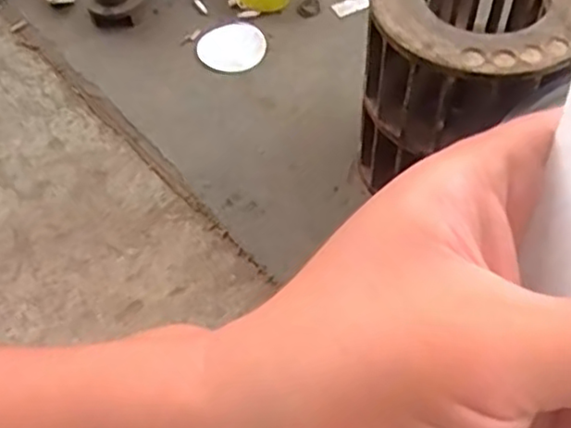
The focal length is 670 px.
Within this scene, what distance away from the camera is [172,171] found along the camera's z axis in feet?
3.740

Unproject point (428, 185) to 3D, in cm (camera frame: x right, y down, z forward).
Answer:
(3.8, -0.7, 18.0)

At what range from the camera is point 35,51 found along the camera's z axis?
1.335m

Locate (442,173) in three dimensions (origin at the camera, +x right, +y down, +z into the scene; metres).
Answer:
(0.043, -0.011, 0.183)

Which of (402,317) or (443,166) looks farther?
(443,166)

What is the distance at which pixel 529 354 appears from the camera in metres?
0.142

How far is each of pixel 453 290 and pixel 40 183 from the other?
1132 millimetres

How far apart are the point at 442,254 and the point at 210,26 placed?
1.259 metres

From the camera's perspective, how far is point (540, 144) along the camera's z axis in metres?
0.190

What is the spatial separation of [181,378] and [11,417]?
3.21 inches

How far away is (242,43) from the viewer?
132.4 centimetres

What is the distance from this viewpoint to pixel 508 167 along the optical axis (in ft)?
0.600

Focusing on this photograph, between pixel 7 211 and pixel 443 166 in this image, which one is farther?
pixel 7 211

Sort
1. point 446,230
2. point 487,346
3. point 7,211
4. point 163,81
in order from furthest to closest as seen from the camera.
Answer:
point 163,81 > point 7,211 > point 446,230 > point 487,346

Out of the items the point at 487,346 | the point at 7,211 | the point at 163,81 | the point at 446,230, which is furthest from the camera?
the point at 163,81

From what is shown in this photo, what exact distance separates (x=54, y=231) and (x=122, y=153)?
0.628 ft

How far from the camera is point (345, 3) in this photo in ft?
4.575

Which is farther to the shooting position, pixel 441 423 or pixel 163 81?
pixel 163 81

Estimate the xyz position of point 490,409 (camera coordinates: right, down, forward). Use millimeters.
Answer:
(45, 43, 144)

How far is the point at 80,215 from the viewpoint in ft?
3.740

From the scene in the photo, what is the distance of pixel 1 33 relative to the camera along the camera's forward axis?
1385 millimetres

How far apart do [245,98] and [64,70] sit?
36.3cm

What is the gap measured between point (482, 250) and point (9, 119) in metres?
1.255
